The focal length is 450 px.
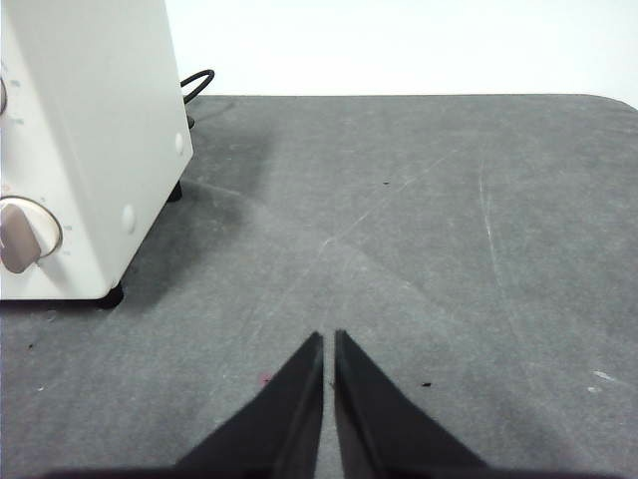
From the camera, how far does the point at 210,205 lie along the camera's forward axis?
0.410 metres

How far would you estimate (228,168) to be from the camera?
0.475 meters

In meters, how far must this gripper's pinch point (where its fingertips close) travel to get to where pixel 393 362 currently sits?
0.148

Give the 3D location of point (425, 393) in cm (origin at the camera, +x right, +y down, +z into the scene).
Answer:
(5.3, 8.4, 24.3)

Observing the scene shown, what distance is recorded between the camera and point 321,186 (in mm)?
440

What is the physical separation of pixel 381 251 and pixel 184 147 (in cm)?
19.8

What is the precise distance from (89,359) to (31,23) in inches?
7.01

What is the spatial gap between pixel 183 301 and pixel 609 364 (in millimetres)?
264

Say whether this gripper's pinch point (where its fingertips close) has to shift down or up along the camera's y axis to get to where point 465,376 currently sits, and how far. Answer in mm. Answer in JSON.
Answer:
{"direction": "down", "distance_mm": 48}

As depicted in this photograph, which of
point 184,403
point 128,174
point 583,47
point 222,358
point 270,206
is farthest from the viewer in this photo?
point 583,47

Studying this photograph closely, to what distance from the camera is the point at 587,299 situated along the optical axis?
1.000 feet

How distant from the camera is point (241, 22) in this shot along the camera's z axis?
2.061 feet

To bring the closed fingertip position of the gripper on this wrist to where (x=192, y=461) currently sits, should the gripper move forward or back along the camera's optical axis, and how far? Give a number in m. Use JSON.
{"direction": "back", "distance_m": 0.056}

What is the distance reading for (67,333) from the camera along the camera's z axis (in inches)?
10.99

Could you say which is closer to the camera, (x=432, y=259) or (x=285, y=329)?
(x=285, y=329)

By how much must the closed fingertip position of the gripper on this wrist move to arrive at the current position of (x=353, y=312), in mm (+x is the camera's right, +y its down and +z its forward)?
(16, 19, 172)

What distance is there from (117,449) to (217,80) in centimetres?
56.9

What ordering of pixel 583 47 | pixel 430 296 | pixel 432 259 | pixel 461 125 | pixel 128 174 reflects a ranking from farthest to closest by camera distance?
pixel 583 47
pixel 461 125
pixel 432 259
pixel 430 296
pixel 128 174

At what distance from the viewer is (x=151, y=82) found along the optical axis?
1.055ft

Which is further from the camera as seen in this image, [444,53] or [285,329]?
[444,53]

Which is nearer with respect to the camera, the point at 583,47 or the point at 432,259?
the point at 432,259

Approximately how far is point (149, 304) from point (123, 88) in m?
0.139

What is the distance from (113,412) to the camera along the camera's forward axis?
234 mm

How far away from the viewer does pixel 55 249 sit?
245mm

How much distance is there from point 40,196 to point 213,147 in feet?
1.006

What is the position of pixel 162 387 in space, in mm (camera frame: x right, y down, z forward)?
(-90, 82, 248)

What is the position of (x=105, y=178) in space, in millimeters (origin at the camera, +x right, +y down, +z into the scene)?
(-126, -34, 257)
